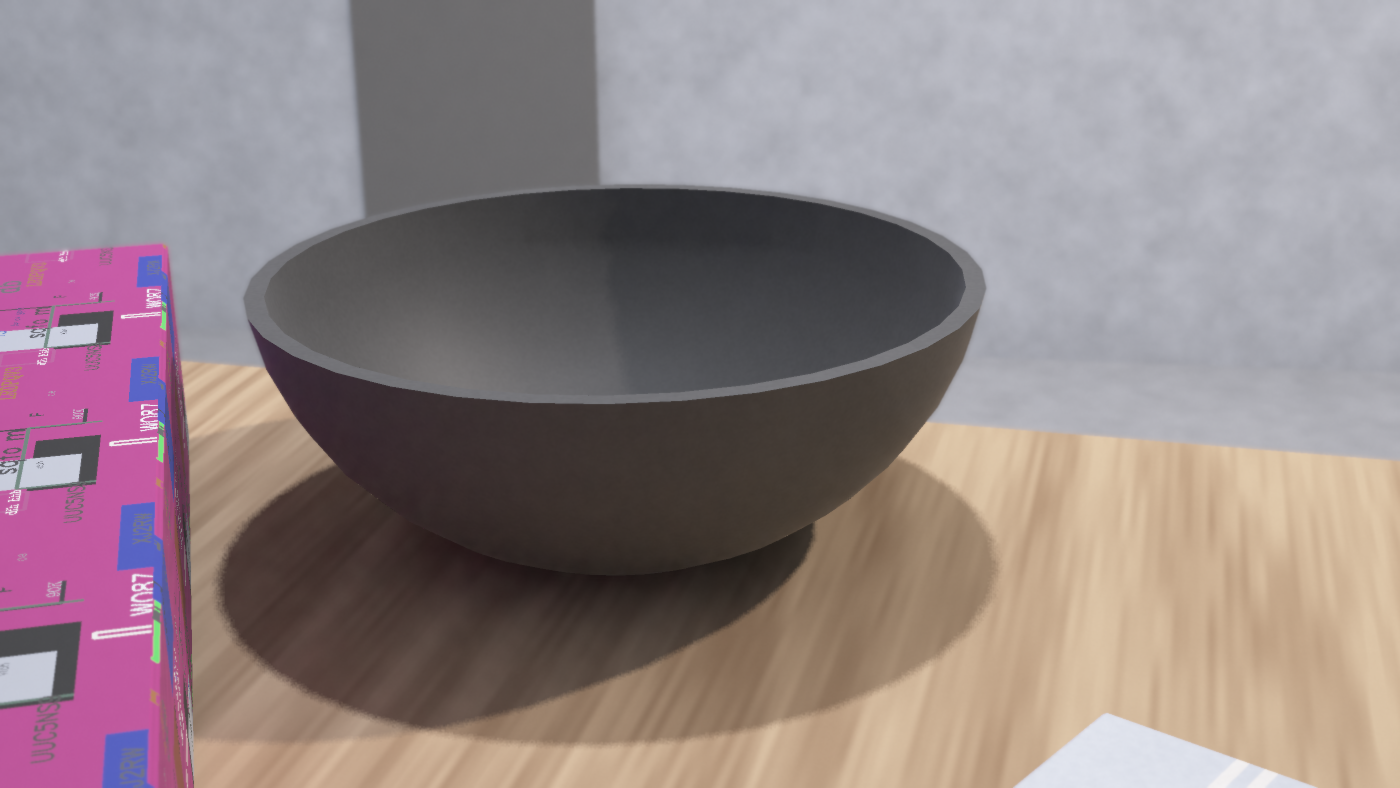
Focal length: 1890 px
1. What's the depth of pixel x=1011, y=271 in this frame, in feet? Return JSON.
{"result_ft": 8.6}
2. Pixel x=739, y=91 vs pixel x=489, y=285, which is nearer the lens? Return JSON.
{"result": "pixel x=489, y=285"}
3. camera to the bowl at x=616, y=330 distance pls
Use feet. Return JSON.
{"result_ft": 1.1}
